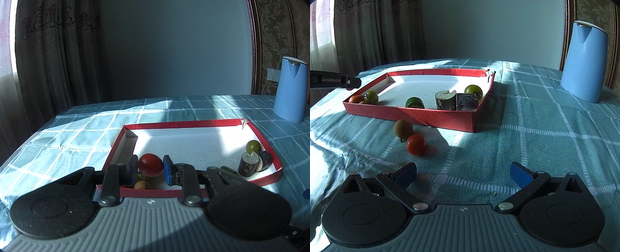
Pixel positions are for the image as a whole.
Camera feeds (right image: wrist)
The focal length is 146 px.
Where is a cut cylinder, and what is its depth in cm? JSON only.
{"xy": [445, 100], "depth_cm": 22.0}
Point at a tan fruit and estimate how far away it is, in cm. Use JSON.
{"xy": [403, 126], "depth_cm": 18.9}
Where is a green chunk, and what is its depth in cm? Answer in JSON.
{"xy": [414, 102], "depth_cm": 23.0}
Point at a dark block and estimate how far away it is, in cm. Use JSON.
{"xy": [467, 101], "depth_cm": 21.9}
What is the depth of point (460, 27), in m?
0.985
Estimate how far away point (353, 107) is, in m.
0.245
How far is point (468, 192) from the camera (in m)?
0.131
